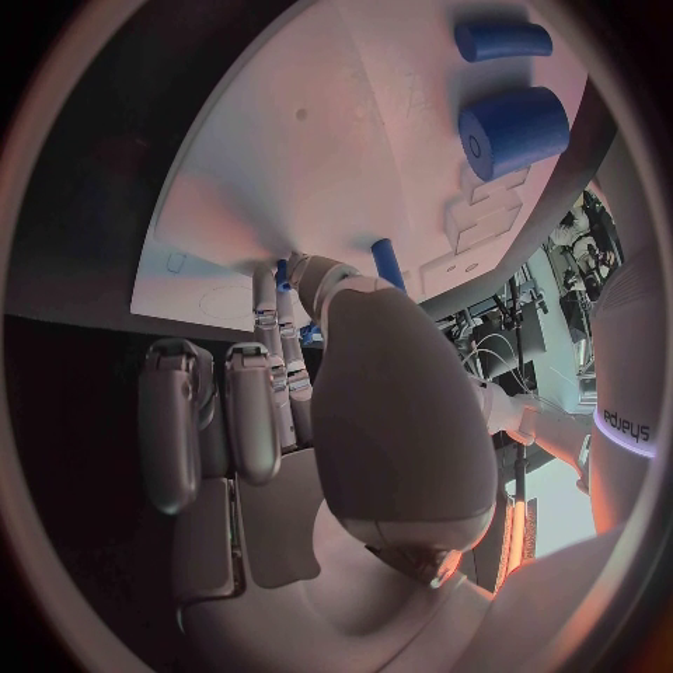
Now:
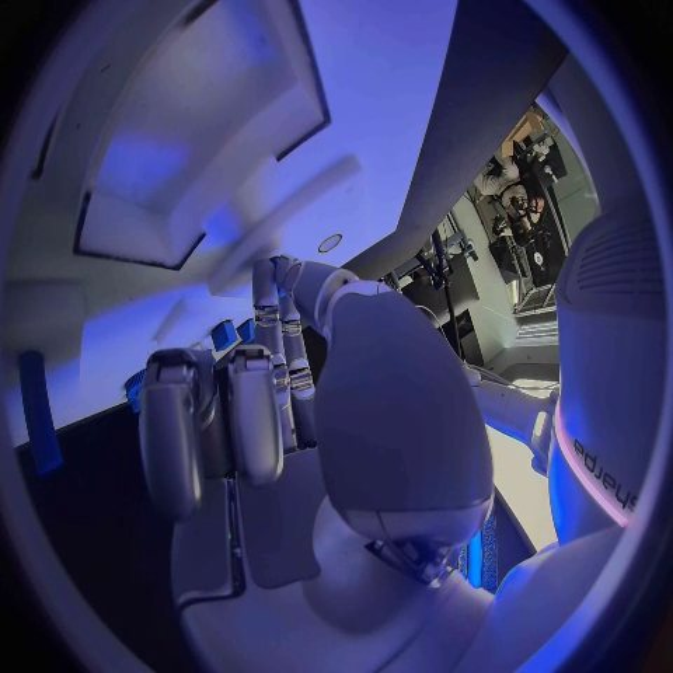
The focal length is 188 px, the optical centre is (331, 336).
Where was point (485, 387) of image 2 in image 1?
[545, 414]
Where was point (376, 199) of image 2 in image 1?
[495, 249]
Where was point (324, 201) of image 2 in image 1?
[483, 247]
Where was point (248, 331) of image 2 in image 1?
hidden
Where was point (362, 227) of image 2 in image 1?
[483, 263]
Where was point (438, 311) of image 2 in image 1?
[505, 356]
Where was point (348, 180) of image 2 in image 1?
[493, 240]
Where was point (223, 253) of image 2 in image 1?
[442, 256]
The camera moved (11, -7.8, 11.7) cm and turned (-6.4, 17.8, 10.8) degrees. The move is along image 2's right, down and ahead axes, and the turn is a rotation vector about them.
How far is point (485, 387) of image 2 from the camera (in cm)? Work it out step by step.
Same point in image 1: (545, 414)
Lens distortion: too large to triangulate
Estimated depth ≈ 37.4 cm
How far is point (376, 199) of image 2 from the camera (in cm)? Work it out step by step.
Same point in image 1: (495, 249)
Lens distortion: too large to triangulate
Estimated depth ≈ 13.5 cm
